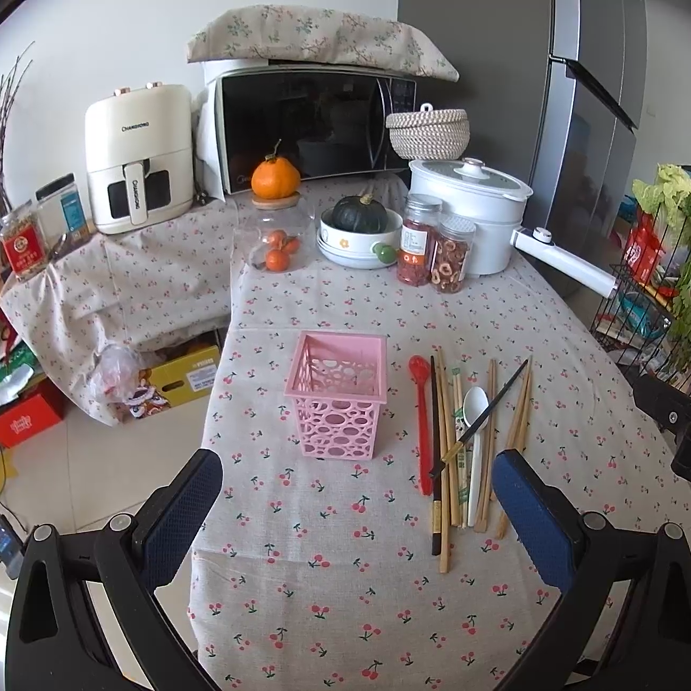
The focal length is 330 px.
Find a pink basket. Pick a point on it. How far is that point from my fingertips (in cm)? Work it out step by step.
Where the fingertips would meet: pixel (358, 443), depth ≈ 13.1 cm
Pink basket: pixel (337, 375), depth ≈ 32.3 cm
Ahead = object depth - fingertip depth = 32.3 - 13.1 = 19.2 cm
Right of the fingertips ≈ -2.1 cm
Down from the fingertips ≈ -1.8 cm
Straight-line distance = sqrt(ahead^2 + right^2 + down^2) = sqrt(19.2^2 + (-2.1)^2 + (-1.8)^2) = 19.4 cm
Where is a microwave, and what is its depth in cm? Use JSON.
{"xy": [322, 116], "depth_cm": 53.0}
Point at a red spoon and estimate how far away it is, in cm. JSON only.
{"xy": [420, 370], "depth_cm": 39.9}
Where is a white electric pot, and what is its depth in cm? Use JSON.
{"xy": [491, 197], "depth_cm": 44.7}
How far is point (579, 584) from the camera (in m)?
0.04
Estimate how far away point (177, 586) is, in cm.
45.6
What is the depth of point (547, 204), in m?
0.63
